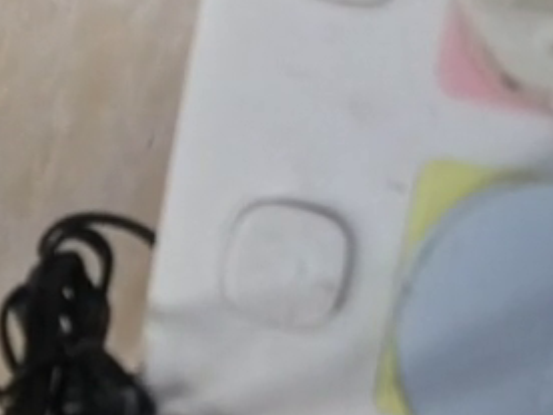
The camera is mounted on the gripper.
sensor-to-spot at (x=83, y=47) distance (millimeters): 455
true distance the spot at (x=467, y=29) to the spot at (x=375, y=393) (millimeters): 45
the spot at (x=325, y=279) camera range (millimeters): 126
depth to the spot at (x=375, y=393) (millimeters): 124
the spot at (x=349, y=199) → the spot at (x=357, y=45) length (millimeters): 19
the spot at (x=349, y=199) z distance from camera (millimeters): 124
